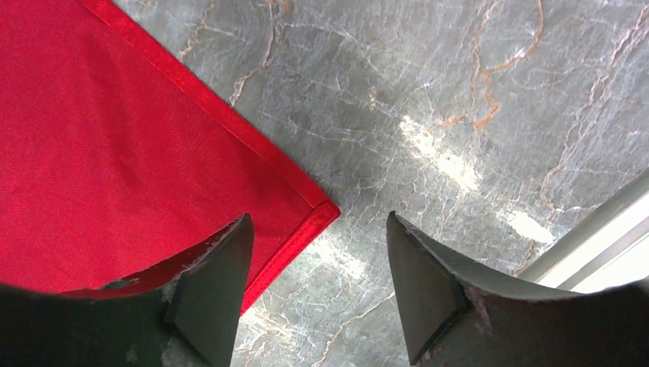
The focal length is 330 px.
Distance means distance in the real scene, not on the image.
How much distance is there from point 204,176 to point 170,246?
46 millimetres

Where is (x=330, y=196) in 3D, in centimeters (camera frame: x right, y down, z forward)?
(0.4, 0.6, 16.1)

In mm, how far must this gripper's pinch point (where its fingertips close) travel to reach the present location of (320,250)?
28

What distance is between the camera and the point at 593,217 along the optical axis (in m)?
0.16

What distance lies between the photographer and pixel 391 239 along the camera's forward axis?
5.59 inches

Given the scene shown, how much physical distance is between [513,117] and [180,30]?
14.9 cm

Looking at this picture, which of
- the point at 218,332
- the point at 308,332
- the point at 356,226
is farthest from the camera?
the point at 308,332

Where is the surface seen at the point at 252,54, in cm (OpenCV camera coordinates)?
(-3.0, -5.5, 14.0)

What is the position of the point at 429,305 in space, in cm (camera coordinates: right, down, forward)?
(3.0, 3.4, 9.2)

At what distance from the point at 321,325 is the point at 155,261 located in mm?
98

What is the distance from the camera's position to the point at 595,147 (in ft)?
0.49

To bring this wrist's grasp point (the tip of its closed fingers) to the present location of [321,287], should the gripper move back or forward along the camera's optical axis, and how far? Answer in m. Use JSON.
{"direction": "forward", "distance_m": 0.030}

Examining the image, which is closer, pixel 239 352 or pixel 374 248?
pixel 374 248

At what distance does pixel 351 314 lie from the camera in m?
0.18

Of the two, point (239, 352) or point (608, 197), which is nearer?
point (608, 197)

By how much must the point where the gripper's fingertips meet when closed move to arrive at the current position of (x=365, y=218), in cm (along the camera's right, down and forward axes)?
(2.3, 0.0, 1.5)

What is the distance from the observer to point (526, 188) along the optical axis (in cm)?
15.7

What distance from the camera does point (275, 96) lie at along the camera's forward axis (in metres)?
0.15

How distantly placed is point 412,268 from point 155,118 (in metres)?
0.13

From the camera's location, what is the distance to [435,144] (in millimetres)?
151

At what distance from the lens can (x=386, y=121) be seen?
0.486 feet

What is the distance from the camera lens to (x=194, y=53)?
0.14 metres

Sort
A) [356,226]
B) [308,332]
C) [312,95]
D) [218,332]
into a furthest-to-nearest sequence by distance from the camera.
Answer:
[308,332], [356,226], [312,95], [218,332]

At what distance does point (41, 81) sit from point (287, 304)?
0.16m

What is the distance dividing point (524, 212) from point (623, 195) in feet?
0.15

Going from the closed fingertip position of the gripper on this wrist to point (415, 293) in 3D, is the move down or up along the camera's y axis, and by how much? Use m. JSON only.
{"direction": "down", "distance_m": 0.018}

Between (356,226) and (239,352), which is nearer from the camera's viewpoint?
(356,226)
